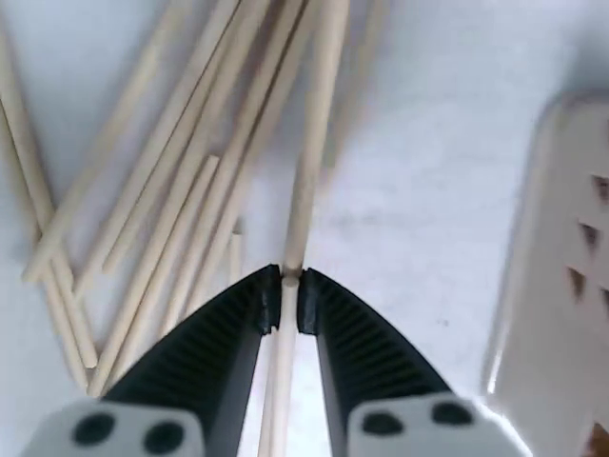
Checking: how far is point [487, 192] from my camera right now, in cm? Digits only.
16.1
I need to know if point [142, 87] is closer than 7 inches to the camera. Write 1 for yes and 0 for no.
1
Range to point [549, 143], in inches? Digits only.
6.2
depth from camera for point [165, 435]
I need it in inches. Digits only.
2.9
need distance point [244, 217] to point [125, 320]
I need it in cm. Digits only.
6.1
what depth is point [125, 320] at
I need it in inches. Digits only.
6.5
